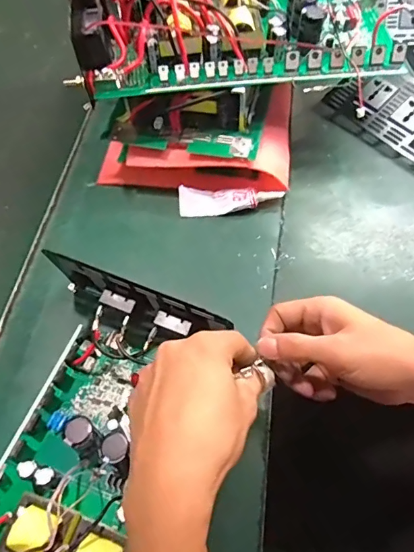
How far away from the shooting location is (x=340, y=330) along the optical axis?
1.007ft

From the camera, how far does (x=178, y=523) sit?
213mm

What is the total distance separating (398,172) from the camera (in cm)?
52.7

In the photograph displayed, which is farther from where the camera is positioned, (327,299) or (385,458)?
(385,458)

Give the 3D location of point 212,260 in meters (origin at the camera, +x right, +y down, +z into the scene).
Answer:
(0.006, -0.017, 0.480)

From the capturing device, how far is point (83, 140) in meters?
0.589

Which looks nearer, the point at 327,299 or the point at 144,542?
the point at 144,542

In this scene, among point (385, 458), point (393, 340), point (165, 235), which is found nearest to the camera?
point (393, 340)

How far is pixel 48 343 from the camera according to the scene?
0.430m

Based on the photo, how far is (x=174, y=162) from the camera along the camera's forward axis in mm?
499

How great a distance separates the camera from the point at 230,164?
48.2 cm

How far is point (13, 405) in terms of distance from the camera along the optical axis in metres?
0.402

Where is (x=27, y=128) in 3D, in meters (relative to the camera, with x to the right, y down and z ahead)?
(-0.243, -0.199, 0.575)

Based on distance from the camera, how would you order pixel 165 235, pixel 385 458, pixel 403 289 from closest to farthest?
pixel 403 289
pixel 165 235
pixel 385 458

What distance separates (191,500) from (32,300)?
0.313 m

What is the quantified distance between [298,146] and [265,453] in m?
0.377

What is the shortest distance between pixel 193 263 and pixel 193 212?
7.1cm

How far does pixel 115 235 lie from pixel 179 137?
0.445 feet

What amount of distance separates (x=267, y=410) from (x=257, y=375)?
11.0cm

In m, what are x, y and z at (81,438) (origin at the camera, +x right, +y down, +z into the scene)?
(-0.102, 0.132, 0.343)

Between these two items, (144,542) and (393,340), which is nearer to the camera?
(144,542)

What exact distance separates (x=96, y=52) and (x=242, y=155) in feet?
0.603

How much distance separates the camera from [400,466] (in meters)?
0.541
